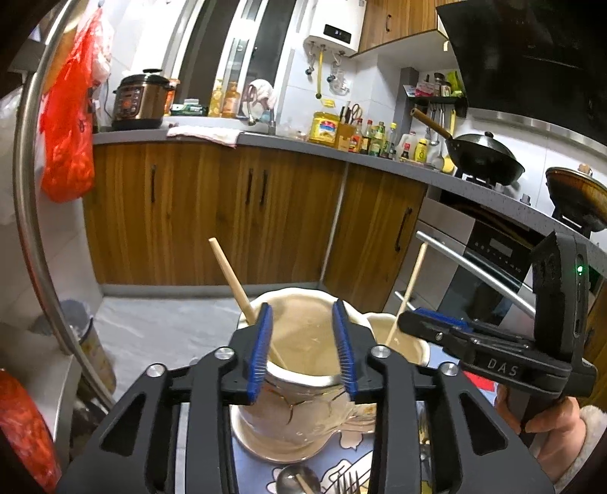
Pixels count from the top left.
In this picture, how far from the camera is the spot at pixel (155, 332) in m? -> In camera coordinates, the spot at pixel (155, 332) has a depth of 0.812 meters.
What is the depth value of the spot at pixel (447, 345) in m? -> The estimated depth of the spot at pixel (447, 345) from the camera is 0.128 meters.
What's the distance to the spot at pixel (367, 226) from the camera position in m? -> The depth of the spot at pixel (367, 226) is 0.911 meters.
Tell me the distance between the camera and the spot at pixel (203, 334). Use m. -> The distance from the camera to the spot at pixel (203, 334) comes out to 0.888 meters.
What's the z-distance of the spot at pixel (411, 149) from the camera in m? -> The camera sees the spot at pixel (411, 149) at a depth of 1.182 meters.
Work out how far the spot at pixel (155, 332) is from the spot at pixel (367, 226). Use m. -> The direct distance between the spot at pixel (155, 332) and the spot at pixel (367, 226) works out to 0.998 meters.
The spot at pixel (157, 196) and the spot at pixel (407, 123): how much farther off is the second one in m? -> The front-to-back separation from the spot at pixel (157, 196) back to the spot at pixel (407, 123) is 0.477 meters.
